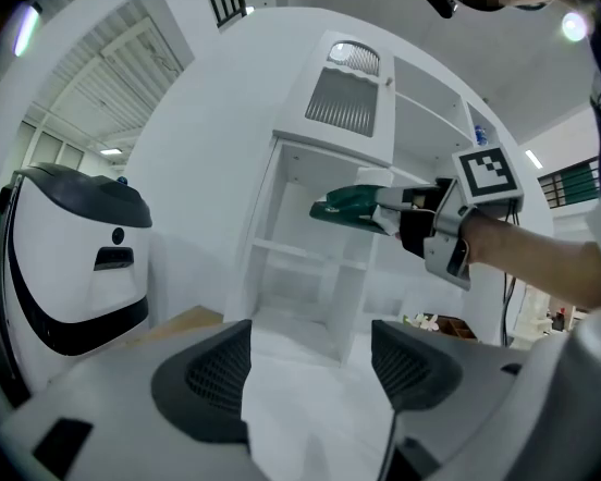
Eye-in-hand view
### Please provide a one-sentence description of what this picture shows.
A wide-angle view shows a white cabinet with open shelves, an arm wearing a device with a patterned marker and holding a green object in front of it, and a white and black machine to the left.

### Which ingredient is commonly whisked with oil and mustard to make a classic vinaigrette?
Vinegar

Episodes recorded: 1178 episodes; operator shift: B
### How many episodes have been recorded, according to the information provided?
A total of 1178 episodes have been recorded.

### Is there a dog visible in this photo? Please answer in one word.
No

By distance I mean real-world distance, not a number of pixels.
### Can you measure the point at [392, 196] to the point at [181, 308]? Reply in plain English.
It's about 35.1 inches.

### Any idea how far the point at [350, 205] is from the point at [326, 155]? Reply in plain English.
They're about 7.1 inches apart.

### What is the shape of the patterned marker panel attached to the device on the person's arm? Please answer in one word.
Square

